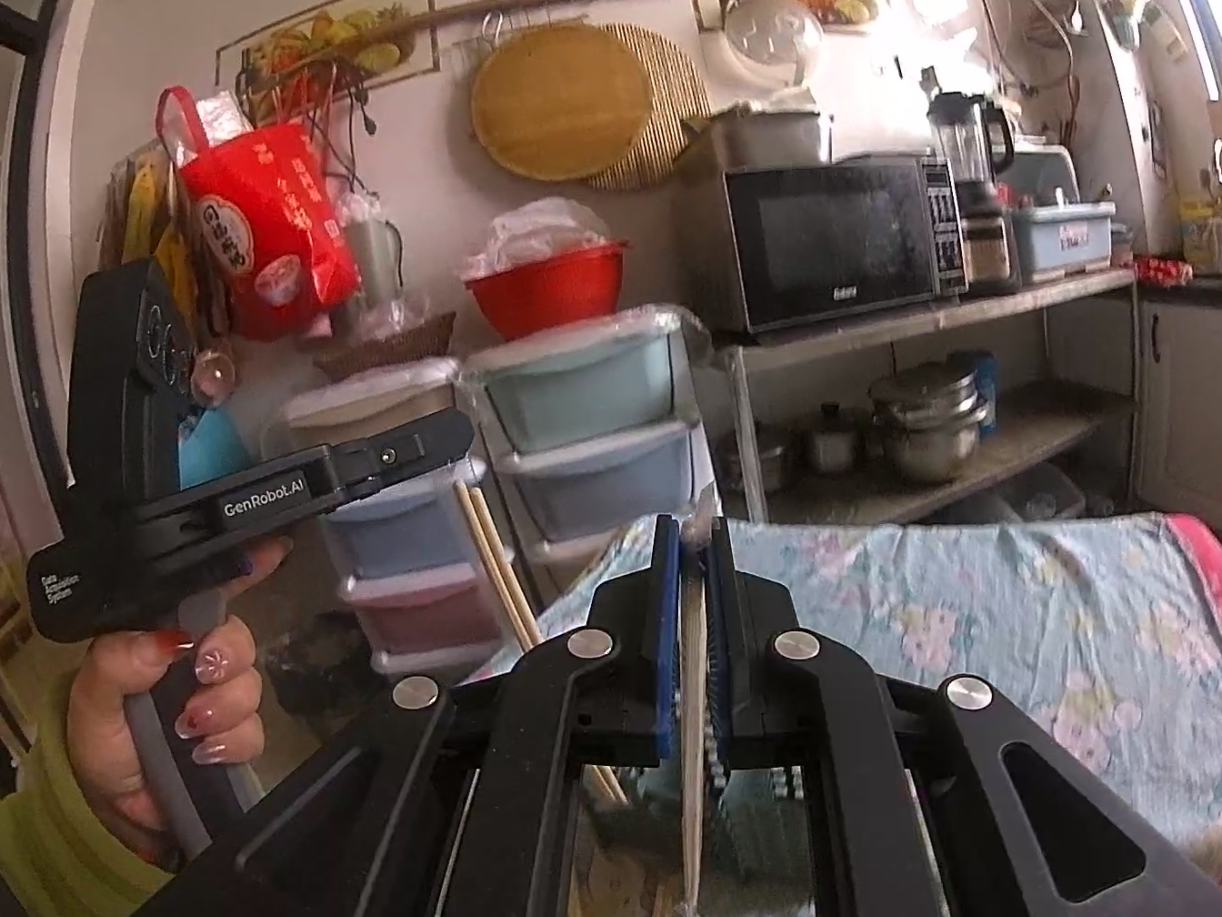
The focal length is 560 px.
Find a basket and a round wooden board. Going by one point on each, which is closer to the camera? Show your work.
Basket: pixel (575, 285), depth ≈ 83.3 cm
Round wooden board: pixel (560, 100), depth ≈ 101.4 cm
Depths: 83.3 < 101.4
Closer: basket
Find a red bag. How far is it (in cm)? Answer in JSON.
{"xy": [263, 207], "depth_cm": 72.2}
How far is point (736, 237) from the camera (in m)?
0.834
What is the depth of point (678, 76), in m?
1.082
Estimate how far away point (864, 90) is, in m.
1.220
